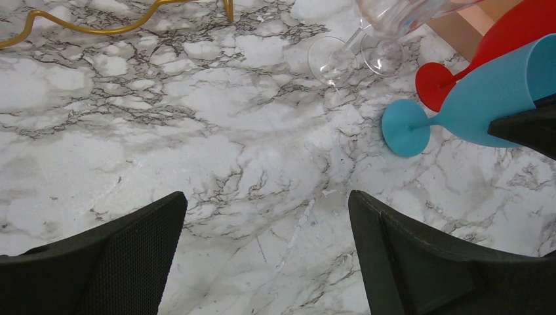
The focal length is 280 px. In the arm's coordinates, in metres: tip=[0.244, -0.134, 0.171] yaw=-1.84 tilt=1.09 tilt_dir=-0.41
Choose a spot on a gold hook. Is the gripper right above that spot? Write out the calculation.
Gold hook: at (35, 13)
Going straight down, the gripper lands at: (231, 208)
Error right in the image ≈ -0.191 m
Error up in the image ≈ 0.179 m
Image right, in the arm's axes = (cos(yaw), sin(yaw)) = (cos(-1.84), sin(-1.84)) = (-0.266, -0.964)
Image up, in the arm's axes = (-sin(yaw), cos(yaw)) = (0.964, -0.266)
Move = error right × image right + error up × image up = -0.191 × (-0.266, -0.964) + 0.179 × (0.964, -0.266) = (0.223, 0.137) m
Target = tip + move = (0.244, -0.134) + (0.223, 0.137) = (0.467, 0.003) m
Length of the move = √(0.223² + 0.137²) = 0.262 m
Lined up (within 0.02 m)? 0.262 ≥ 0.02, so no
